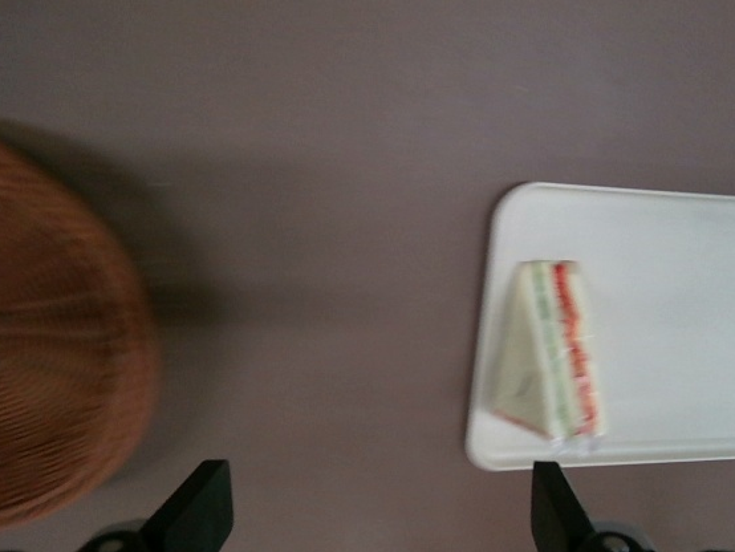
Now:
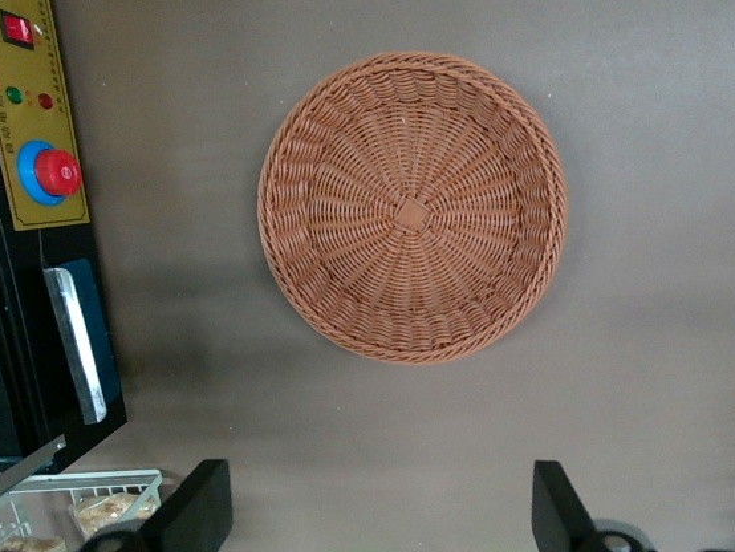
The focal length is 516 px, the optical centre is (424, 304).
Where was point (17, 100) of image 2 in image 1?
out of view
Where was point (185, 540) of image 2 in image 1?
on the gripper
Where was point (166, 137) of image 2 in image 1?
out of view
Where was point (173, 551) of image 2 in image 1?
on the gripper
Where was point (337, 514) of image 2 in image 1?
out of view
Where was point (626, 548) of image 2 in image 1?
on the gripper
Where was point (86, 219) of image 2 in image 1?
out of view
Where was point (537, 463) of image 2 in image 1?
on the gripper
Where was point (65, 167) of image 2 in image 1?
out of view
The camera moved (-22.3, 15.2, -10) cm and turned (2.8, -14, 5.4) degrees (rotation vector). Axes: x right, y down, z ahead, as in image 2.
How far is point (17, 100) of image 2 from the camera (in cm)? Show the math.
Same point in image 1: out of view, so can't triangulate
Depth by eye ≈ 44.1 cm
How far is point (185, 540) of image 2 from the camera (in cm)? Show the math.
Same point in image 1: it moves with the camera, so can't triangulate
Depth by eye ≈ 12.1 cm
